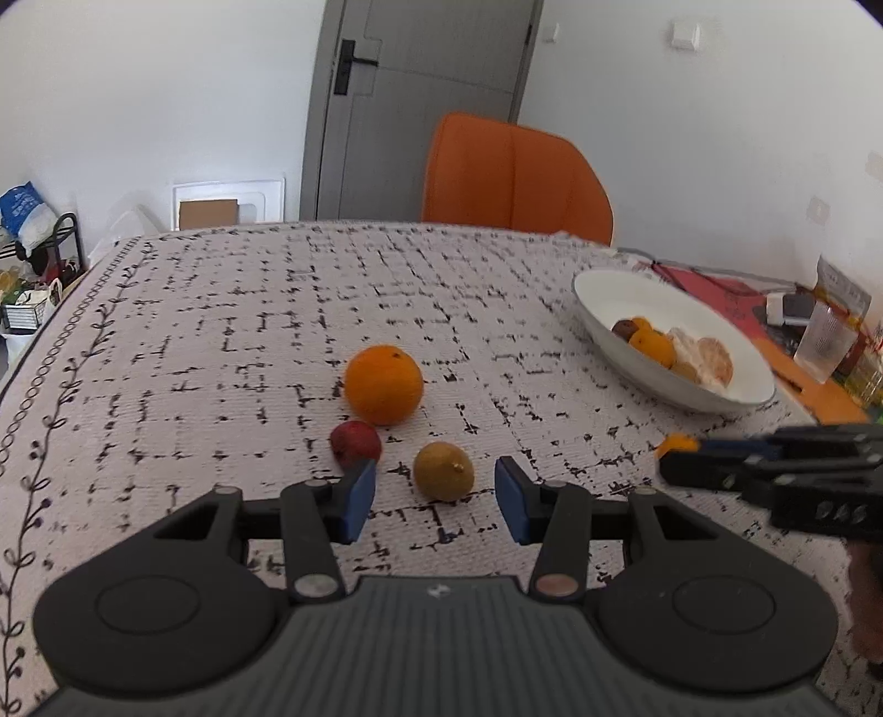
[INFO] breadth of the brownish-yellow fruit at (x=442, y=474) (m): 0.026
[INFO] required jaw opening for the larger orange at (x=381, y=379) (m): 0.039
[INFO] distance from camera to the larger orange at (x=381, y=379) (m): 0.196
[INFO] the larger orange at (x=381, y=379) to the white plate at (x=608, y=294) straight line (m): 0.259
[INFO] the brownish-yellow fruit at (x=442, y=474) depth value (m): 0.167
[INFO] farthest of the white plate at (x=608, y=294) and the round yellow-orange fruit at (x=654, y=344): white plate
